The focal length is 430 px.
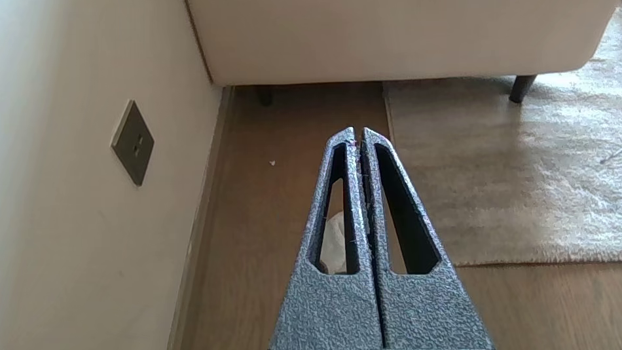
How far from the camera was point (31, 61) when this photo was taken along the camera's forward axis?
1.250ft

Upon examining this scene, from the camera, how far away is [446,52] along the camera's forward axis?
0.889 m

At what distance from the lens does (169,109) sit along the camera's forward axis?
2.348ft

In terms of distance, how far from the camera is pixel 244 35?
2.819 ft

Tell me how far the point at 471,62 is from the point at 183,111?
1.986 feet

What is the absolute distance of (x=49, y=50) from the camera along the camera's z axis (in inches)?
15.98

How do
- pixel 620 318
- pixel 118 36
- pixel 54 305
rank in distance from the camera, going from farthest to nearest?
pixel 620 318 > pixel 118 36 > pixel 54 305

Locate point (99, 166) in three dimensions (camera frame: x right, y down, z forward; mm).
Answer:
(-242, -9, 492)

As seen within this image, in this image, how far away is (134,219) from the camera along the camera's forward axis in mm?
576

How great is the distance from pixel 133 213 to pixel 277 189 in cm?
41.8

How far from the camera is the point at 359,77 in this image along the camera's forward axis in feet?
3.099

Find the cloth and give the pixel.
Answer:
(333,242)

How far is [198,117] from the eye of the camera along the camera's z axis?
0.875 m

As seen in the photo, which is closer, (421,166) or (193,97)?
(193,97)

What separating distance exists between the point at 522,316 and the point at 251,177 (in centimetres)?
61.4

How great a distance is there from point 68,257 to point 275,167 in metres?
0.597

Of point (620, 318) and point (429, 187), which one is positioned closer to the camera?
point (620, 318)

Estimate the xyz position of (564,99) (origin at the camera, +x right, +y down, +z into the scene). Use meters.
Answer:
(0.651, -0.194, 1.075)
